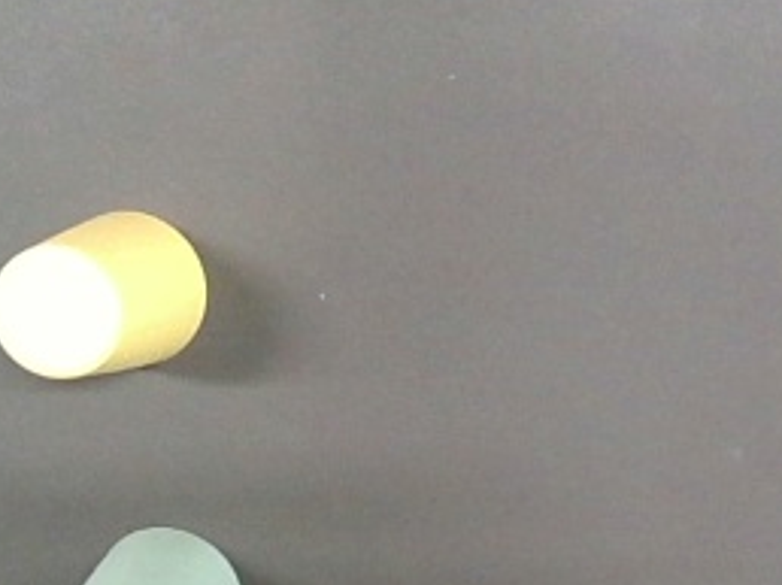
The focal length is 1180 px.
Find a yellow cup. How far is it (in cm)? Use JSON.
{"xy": [113, 295], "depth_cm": 49.4}
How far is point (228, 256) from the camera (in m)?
0.568
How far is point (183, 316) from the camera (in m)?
0.556
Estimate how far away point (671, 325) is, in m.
0.568
